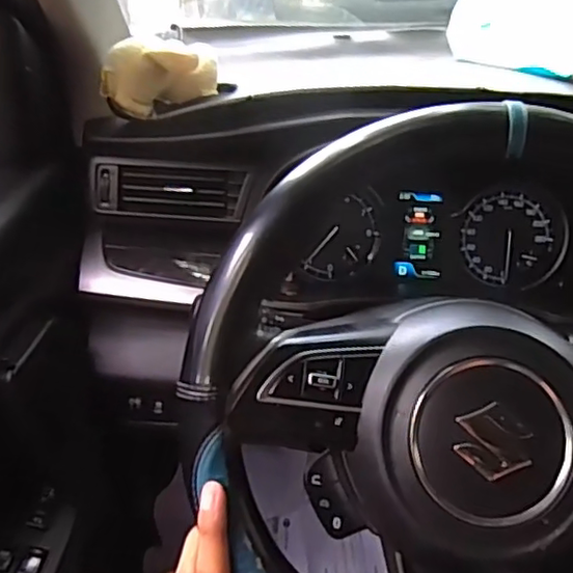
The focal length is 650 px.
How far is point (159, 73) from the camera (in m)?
0.580
